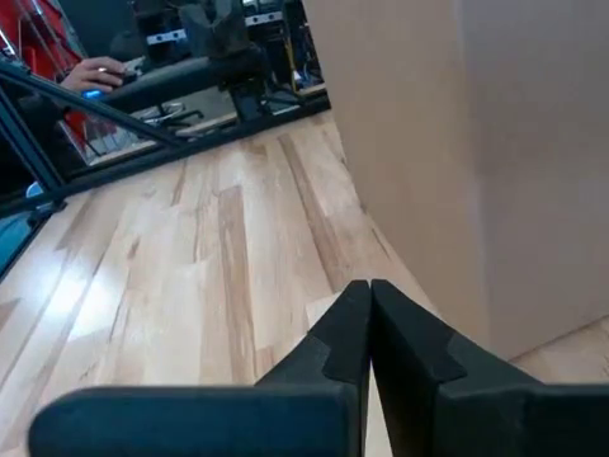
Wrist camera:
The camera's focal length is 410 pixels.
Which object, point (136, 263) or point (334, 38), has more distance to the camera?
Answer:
Point (136, 263)
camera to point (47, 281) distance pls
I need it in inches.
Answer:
18.4 inches
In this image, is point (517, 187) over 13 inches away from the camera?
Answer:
No
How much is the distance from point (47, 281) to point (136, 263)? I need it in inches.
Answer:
4.3 inches
